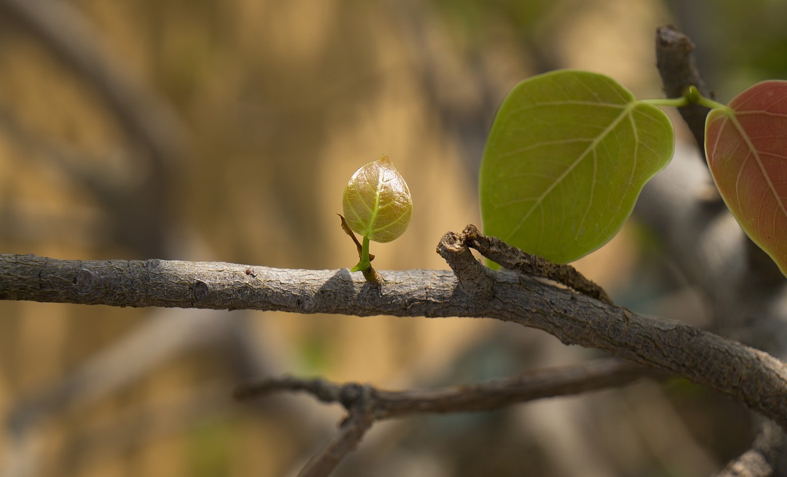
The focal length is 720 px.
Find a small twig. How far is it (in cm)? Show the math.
Pixel: (531, 263)
Opposite edges: (463, 232), (612, 300)
Span in the image = sqrt((612 - 463)**2 + (300 - 232)**2) = 164 px
Actual span ~ 5.3 cm
Distance = focal length * actual span / span in the image = 720 * 5.3 / 164 = 23.3 cm
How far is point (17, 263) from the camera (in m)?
0.207
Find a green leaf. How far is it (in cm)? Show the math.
Pixel: (568, 163)
Opposite edges: (497, 236), (632, 95)
Span in the image = sqrt((632 - 497)**2 + (236 - 95)**2) = 195 px
Actual span ~ 7.1 cm
Distance = focal length * actual span / span in the image = 720 * 7.1 / 195 = 26.2 cm
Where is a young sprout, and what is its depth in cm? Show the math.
Pixel: (377, 207)
Opposite edges: (367, 277), (383, 154)
Span in the image = sqrt((383 - 367)**2 + (277 - 154)**2) = 124 px
Actual span ~ 3.9 cm
Distance = focal length * actual span / span in the image = 720 * 3.9 / 124 = 22.6 cm
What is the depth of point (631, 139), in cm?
25.2
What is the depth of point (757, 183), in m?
0.241
